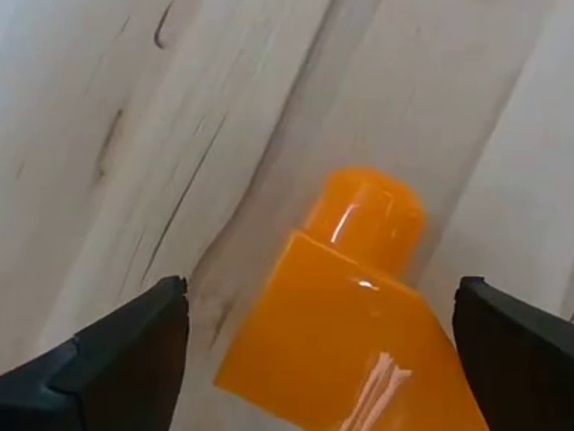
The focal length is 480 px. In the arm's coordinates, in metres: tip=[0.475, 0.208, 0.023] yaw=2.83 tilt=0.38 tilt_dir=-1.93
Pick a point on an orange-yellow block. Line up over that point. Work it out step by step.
Orange-yellow block: pixel (342, 360)
Spot straight below the gripper: (323, 298)
Error right in the image ≈ 0.002 m
Error up in the image ≈ -0.011 m
Image right, in the arm's axes = (cos(yaw), sin(yaw)) = (cos(2.83), sin(2.83)) = (-0.952, 0.307)
Image up, in the arm's axes = (-sin(yaw), cos(yaw)) = (-0.307, -0.952)
Move = error right · image right + error up · image up = 0.002 · (-0.952, 0.307) + (-0.011) · (-0.307, -0.952) = (0.001, 0.011) m
Goal = tip + move = (0.475, 0.208) + (0.001, 0.011) = (0.476, 0.219) m
Length of the move = √(0.001² + 0.011²) = 0.011 m
Lined up to begin with (within 0.02 m)? 0.011 < 0.02, so yes
